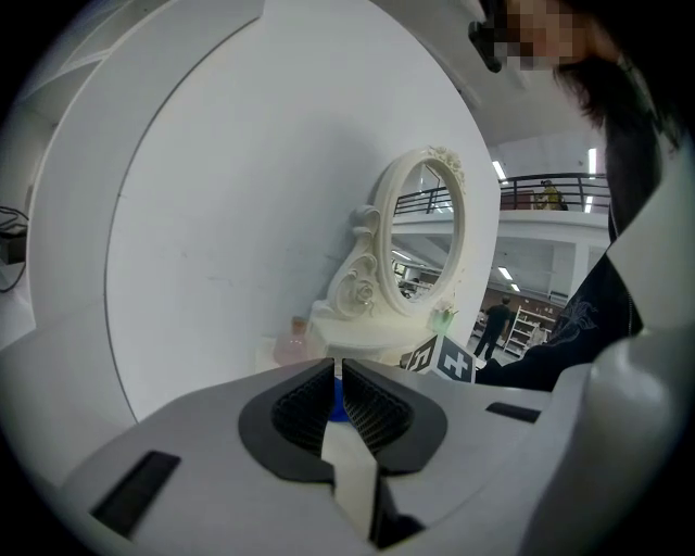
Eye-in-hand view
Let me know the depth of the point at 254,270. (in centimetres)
38 cm

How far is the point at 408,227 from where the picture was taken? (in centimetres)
57 cm

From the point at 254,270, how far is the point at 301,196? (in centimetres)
23 cm

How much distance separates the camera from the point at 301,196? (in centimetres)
40 cm

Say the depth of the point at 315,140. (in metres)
0.38 m

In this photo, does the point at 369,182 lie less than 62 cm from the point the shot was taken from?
yep

